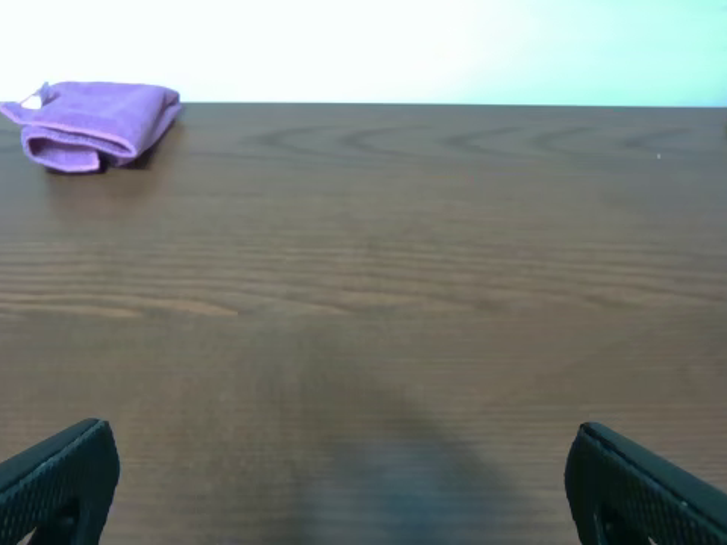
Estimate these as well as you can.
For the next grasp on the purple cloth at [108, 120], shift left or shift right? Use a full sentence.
Relative to my fingers, the purple cloth at [108, 120] is on my left.
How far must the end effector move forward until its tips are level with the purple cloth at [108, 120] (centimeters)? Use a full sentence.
To be level with the purple cloth at [108, 120], the gripper must still advance 38.6 centimeters.
